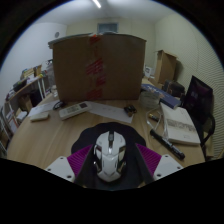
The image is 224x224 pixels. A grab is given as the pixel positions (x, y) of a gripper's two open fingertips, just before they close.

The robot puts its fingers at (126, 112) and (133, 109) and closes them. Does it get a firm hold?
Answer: No

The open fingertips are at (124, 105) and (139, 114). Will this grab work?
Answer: Yes

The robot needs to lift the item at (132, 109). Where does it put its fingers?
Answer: [[124, 106], [136, 115]]

